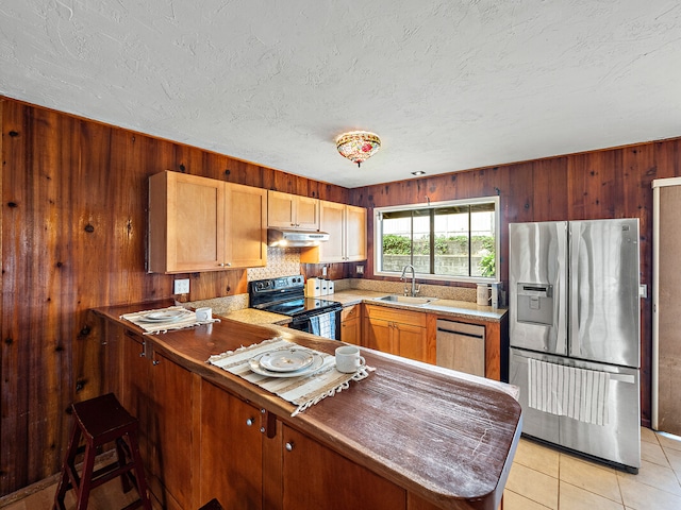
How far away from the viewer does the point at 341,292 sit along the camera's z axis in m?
4.22

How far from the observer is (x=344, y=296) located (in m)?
3.79

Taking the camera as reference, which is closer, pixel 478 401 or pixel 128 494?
pixel 478 401

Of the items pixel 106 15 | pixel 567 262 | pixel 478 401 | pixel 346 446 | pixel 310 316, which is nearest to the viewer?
pixel 346 446

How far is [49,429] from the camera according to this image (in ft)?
6.68

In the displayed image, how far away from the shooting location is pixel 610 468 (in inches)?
87.0

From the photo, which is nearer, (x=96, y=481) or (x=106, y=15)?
(x=106, y=15)

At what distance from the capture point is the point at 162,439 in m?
1.73

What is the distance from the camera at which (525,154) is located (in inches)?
114

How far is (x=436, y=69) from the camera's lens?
154cm

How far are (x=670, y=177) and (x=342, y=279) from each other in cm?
346

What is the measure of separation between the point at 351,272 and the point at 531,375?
2.62m

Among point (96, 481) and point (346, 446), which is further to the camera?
point (96, 481)

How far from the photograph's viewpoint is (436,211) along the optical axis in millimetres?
3859

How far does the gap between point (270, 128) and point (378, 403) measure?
2.02 metres

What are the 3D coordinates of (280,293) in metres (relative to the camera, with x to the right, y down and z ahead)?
(-0.68, 0.44, 3.45)

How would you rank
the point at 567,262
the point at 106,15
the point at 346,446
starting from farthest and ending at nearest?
the point at 567,262
the point at 106,15
the point at 346,446

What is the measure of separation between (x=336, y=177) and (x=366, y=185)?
0.63 metres

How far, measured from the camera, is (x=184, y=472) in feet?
5.09

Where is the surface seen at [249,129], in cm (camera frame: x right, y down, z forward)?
(-68, -94, 229)

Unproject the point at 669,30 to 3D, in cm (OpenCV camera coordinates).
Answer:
(136, -93, 127)

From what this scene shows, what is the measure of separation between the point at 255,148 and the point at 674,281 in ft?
12.1

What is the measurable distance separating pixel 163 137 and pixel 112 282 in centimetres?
120
